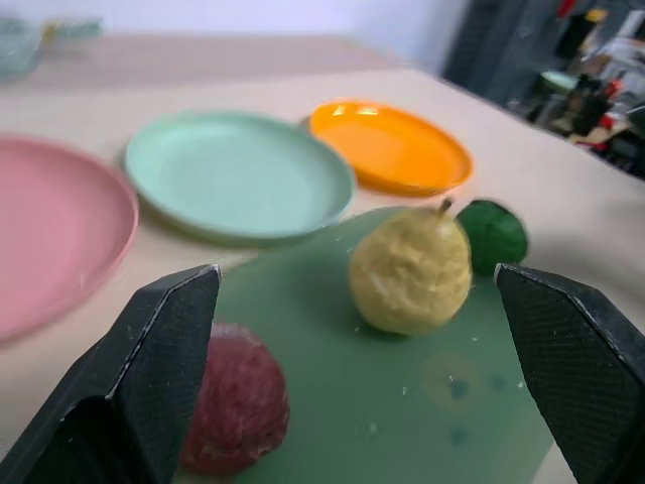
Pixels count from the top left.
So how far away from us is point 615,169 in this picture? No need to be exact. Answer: 63 cm
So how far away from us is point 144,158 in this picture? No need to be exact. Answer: 33 cm
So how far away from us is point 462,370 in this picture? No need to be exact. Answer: 25 cm
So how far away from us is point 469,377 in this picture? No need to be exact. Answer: 24 cm
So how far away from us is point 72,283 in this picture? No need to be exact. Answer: 23 cm
